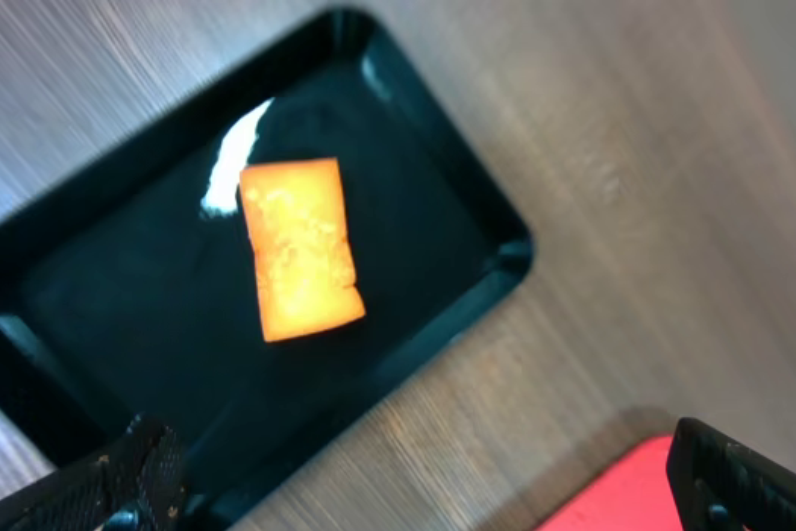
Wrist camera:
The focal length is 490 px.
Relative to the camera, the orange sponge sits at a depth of 26 cm.
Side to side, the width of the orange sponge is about 5 cm.
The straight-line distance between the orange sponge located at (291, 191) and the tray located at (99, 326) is 13 cm.
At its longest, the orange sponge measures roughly 9 cm.
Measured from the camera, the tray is 27 cm away.
